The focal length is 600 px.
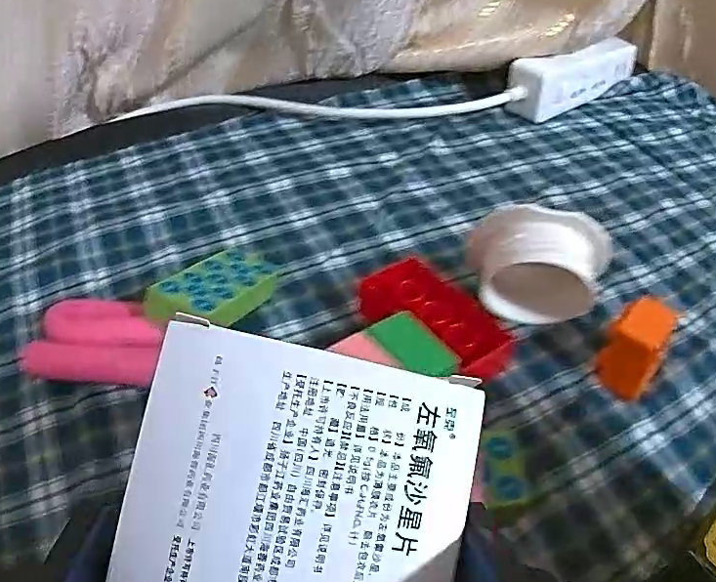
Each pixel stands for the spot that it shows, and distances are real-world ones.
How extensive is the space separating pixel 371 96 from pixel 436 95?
5.4cm

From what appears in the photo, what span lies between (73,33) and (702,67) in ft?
2.15

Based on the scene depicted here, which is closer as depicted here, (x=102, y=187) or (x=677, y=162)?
(x=102, y=187)

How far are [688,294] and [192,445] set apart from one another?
0.29 meters

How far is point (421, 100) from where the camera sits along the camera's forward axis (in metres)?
0.46

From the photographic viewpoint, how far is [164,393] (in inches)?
4.07

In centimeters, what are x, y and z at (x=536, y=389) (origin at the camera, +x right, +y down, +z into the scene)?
(7.5, 3.9, 24.2)

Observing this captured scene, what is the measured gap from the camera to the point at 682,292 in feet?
0.97

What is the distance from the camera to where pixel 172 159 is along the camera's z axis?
0.38m

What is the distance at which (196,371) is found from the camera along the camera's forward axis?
10.6 cm

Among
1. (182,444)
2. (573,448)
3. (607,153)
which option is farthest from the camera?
(607,153)

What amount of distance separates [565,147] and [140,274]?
0.30 metres

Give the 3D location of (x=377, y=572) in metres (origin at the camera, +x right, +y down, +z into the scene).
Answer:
(0.004, 0.048, 0.096)

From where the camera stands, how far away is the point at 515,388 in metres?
0.24

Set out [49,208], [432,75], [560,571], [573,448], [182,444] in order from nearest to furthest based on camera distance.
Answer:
1. [182,444]
2. [560,571]
3. [573,448]
4. [49,208]
5. [432,75]

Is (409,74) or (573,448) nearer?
(573,448)

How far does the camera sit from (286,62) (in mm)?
429

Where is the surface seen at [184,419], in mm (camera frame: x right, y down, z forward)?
(-31, 23, 102)

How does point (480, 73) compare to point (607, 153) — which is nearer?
point (607, 153)

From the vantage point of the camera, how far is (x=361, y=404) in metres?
0.11

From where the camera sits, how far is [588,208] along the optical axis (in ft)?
1.15

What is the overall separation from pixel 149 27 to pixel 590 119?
0.34 m

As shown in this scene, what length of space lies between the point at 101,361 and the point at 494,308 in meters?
0.17
